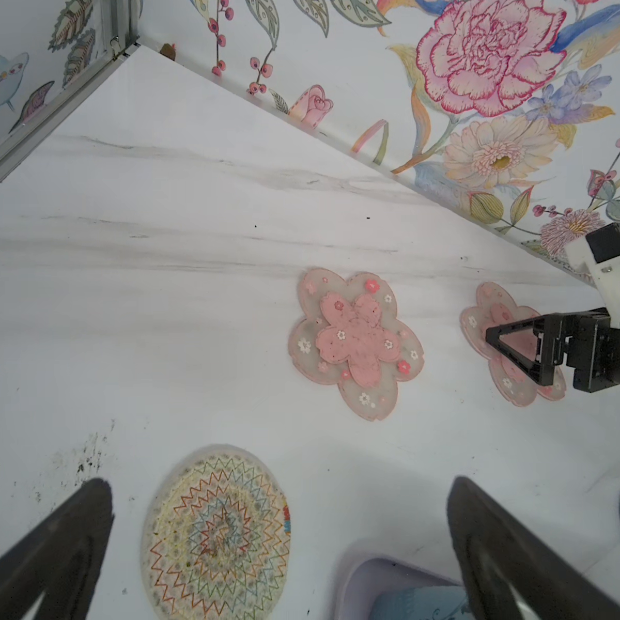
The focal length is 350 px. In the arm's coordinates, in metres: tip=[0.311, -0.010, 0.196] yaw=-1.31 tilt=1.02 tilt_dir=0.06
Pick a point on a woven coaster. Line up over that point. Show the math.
Woven coaster: at (218, 531)
Going straight down, the gripper lands at: (193, 512)
Gap right in the picture ≈ 0.019 m
Gap up in the picture ≈ -0.011 m
Picture right, in the arm's axes = (cos(yaw), sin(yaw)) = (cos(-1.31), sin(-1.31)) = (0.258, -0.966)
Picture up, in the arm's axes = (-sin(yaw), cos(yaw)) = (0.966, 0.258)
Move = gap right × picture right + gap up × picture up = 0.019 × (0.258, -0.966) + (-0.011) × (0.966, 0.258) = (-0.006, -0.021) m
Goal = tip + move = (0.311, -0.010) + (-0.006, -0.021) = (0.305, -0.031) m
Length of the move = √((-0.006)² + (-0.021)²) = 0.022 m
Lined up before moving (within 0.02 m)? 0.022 ≥ 0.02, so no
